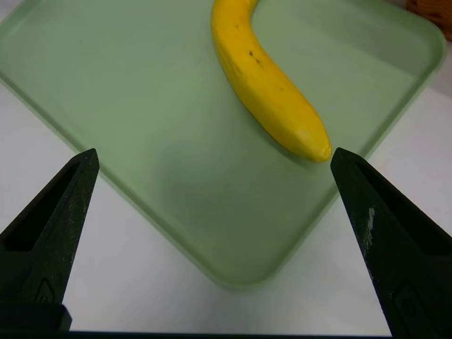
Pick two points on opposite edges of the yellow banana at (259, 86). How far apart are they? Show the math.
True size: about 3.9 cm
Edges: (238, 97), (284, 73)
Size in pixels = sqrt((284 - 238)^2 + (97 - 73)^2) = 52 px
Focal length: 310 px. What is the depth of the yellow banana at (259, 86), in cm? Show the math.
Distance = focal length * true size / size in pixels = 310 * 3.9 / 52 = 23.2 cm
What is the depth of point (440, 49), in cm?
24.1
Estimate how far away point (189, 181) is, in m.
0.26
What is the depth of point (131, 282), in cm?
24.1
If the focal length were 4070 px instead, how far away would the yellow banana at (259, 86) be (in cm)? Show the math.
Distance = focal length * true size / size in pixels = 4070 * 3.9 / 52 = 305.2 cm
